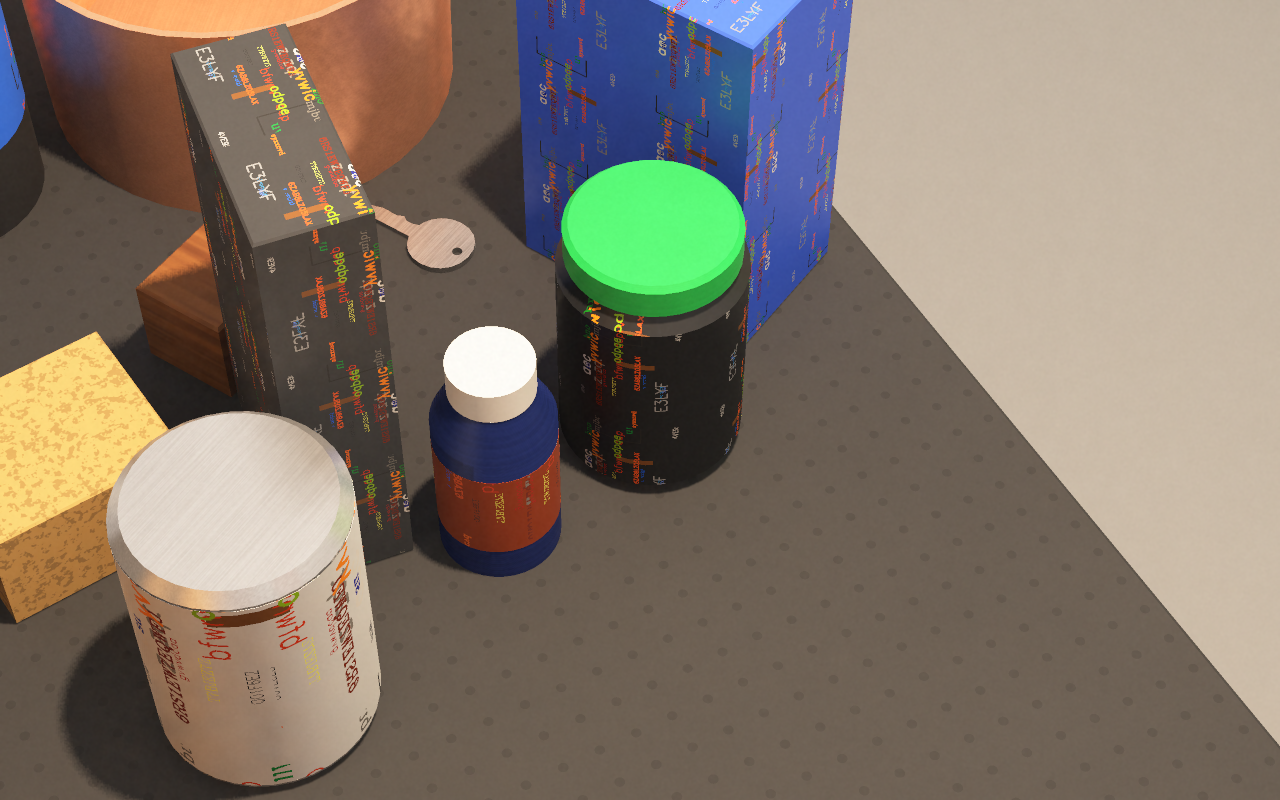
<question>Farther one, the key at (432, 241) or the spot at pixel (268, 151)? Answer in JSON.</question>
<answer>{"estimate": "key at (432, 241)"}</answer>
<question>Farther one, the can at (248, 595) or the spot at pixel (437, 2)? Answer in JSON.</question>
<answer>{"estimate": "spot at pixel (437, 2)"}</answer>
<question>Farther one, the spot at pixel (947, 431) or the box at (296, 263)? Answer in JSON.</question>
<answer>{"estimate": "spot at pixel (947, 431)"}</answer>
